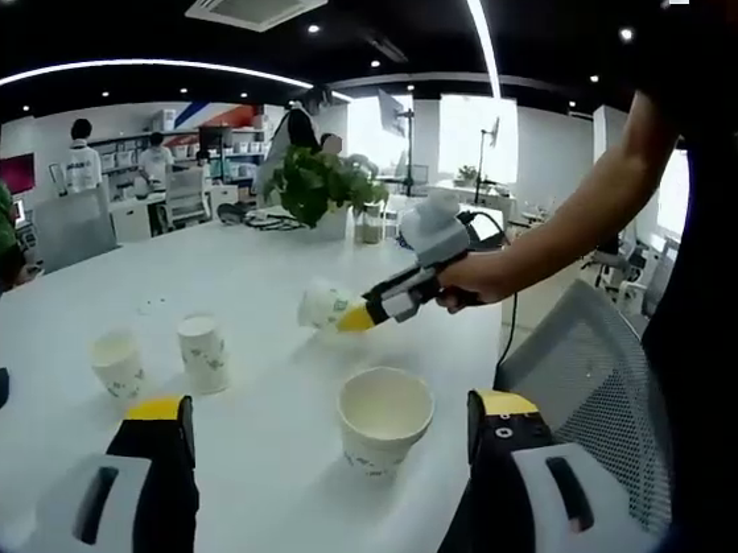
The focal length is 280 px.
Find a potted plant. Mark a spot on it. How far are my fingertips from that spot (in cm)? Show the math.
Where the fingertips would meet: pixel (323, 372), depth: about 12.4 cm
Potted plant: pixel (317, 186), depth: about 78.7 cm
Forward = object depth - fingertip depth = 78.7 - 12.4 = 66.3 cm
Right of the fingertips: about -3.1 cm
Down from the fingertips: about -27.8 cm
Distance = sqrt(forward^2 + right^2 + down^2) = sqrt(66.3^2 + (-3.1)^2 + (-27.8)^2) = 72.0 cm
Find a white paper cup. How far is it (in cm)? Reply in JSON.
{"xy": [384, 405], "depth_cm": 20.2}
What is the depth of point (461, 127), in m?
4.629
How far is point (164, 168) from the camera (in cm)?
340.8
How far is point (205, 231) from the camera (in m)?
1.054
